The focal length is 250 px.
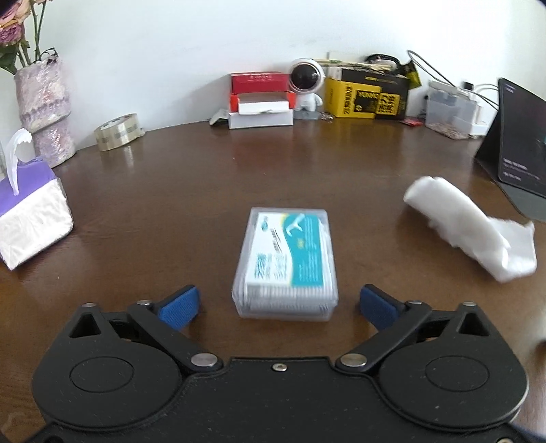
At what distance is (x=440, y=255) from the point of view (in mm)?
173

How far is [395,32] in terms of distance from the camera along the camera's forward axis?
1.401 ft

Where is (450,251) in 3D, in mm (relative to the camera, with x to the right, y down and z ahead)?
(141, 22, 176)

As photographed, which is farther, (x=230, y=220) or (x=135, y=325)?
(x=230, y=220)

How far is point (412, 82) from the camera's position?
0.44 meters

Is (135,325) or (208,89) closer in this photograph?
(135,325)

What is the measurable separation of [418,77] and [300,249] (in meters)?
0.52

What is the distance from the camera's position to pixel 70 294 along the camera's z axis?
138 mm

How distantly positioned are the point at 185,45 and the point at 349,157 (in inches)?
15.17

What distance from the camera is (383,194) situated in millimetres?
243

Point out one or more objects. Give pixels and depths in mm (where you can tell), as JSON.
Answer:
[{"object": "brown table", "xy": [170, 211], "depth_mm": 220}, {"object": "tape roll", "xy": [117, 131], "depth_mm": 369}, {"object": "vase", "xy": [44, 116]}, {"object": "crumpled white cloth", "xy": [467, 235], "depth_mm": 164}, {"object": "clear plastic container", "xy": [285, 265]}, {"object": "purple tissue pack", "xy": [30, 225]}]

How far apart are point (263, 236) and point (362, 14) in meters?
0.57

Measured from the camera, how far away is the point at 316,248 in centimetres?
14.7

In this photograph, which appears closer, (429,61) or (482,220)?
(482,220)

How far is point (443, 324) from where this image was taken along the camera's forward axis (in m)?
0.08

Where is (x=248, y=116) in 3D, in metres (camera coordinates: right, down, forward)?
(-0.053, -0.185, 0.397)

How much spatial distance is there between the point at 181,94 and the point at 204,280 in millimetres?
433

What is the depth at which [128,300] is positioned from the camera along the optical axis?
142 millimetres
